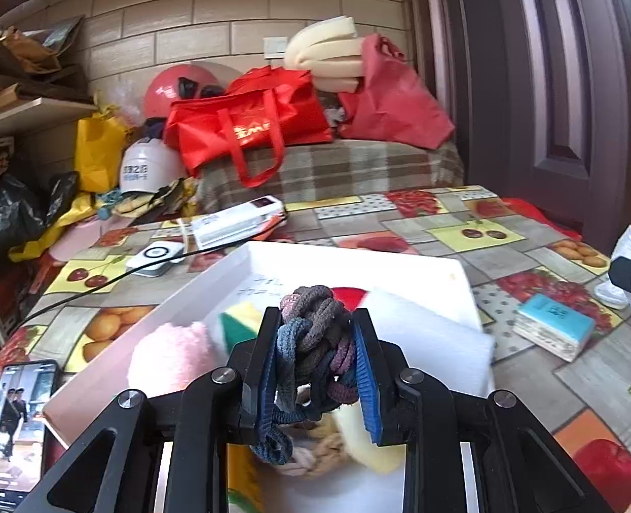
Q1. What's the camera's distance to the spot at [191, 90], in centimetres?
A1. 71.5 centimetres

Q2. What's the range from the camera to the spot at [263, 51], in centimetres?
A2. 90.8 centimetres

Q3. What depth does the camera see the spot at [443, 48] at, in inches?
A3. 30.6 inches

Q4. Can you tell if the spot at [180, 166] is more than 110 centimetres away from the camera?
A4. no

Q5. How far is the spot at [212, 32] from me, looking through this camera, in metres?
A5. 0.835 metres

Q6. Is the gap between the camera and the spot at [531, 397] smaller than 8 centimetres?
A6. no

